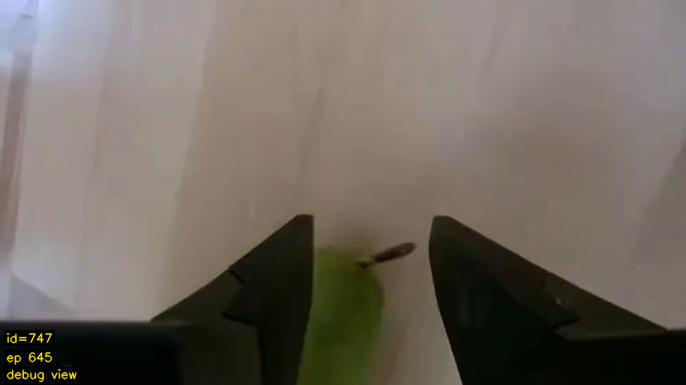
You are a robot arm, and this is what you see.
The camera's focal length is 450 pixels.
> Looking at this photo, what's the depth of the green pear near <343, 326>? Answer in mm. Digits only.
137
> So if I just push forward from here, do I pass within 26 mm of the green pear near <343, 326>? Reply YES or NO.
NO.
